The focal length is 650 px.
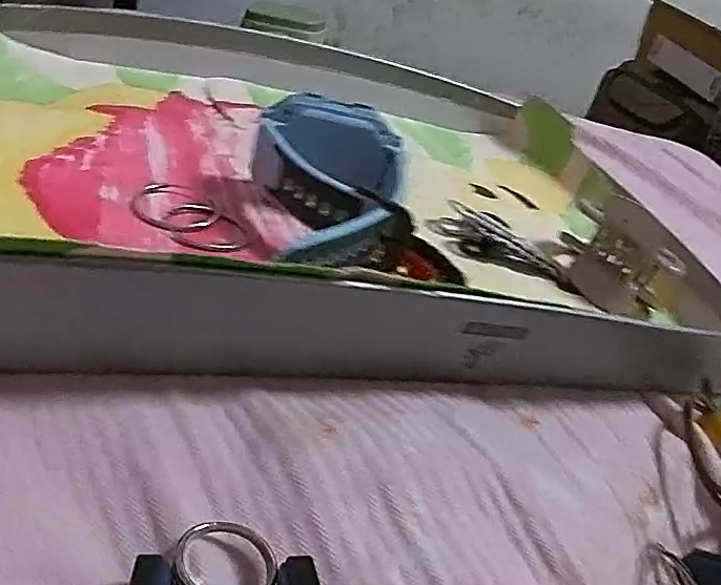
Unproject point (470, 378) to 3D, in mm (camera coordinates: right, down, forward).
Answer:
(33, 25, 192)

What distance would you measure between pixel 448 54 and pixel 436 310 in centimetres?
236.8

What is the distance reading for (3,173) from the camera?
0.661 ft

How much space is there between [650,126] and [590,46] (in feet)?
4.163

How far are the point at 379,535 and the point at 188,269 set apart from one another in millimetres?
69

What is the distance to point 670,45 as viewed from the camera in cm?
154.9

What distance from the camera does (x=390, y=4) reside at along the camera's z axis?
2.134 meters

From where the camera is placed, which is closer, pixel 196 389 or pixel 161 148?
pixel 196 389

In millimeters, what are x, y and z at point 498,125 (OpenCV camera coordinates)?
(98, -117, 435)

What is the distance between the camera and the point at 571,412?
0.668ft

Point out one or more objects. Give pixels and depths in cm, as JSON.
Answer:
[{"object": "box", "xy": [233, 333], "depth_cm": 14.9}]

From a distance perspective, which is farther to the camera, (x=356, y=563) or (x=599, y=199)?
(x=599, y=199)

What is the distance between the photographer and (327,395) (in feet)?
0.535

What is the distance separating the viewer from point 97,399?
13.5cm

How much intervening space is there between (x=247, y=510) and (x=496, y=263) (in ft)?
0.591

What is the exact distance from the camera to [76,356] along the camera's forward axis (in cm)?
13.7

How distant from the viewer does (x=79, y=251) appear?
0.122m

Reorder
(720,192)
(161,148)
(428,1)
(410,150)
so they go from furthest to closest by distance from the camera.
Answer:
(428,1)
(720,192)
(410,150)
(161,148)
